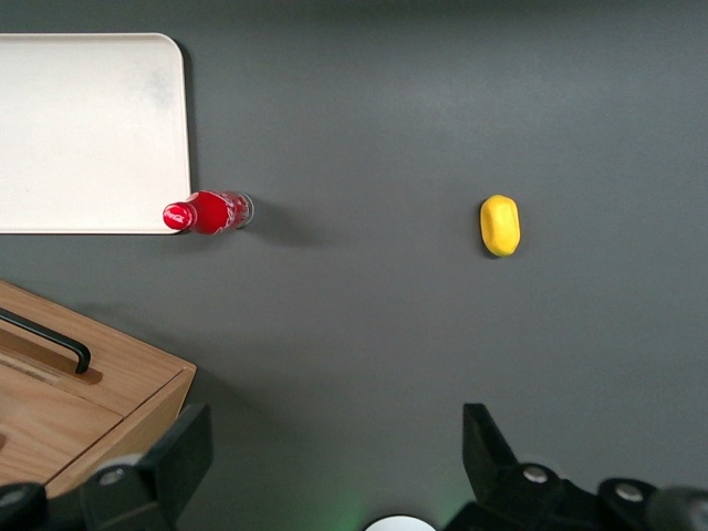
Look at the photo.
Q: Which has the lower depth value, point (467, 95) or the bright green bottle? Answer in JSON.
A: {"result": null}
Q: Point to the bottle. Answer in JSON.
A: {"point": [209, 212]}
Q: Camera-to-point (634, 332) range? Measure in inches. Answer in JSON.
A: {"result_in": 24.3}
